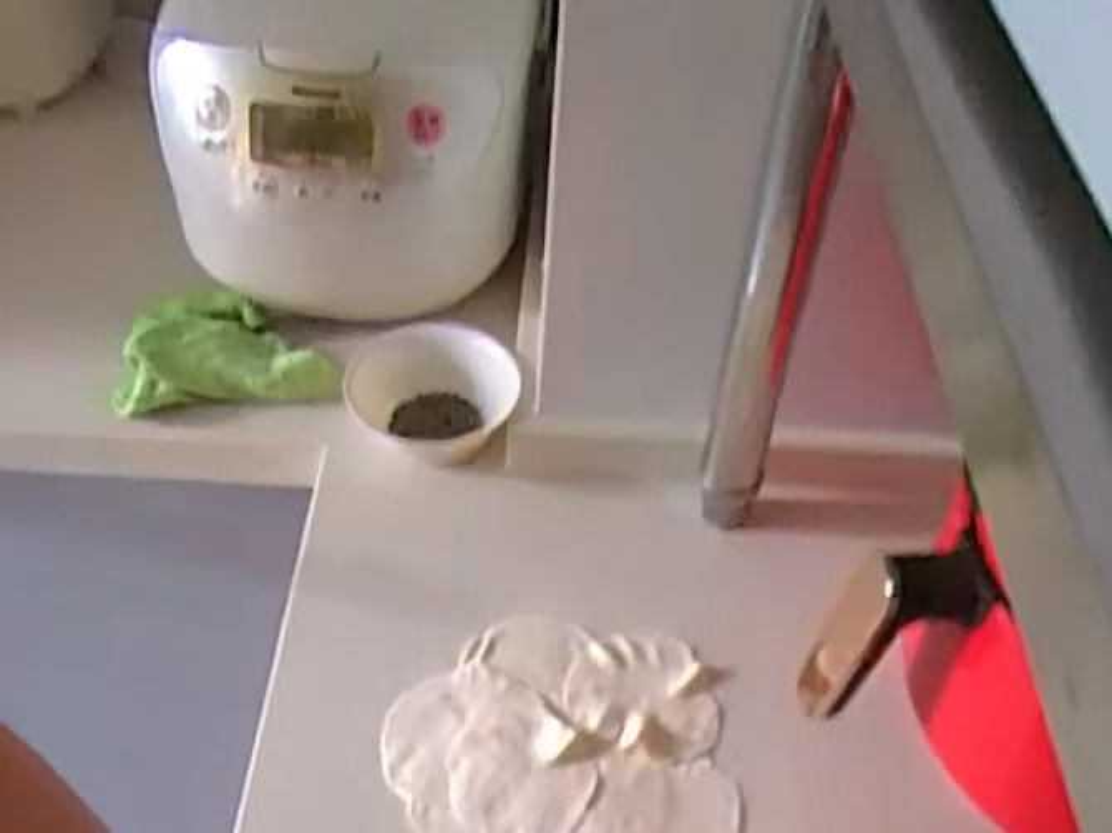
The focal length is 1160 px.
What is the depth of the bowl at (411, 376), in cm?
78.1
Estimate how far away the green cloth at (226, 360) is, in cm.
81.1
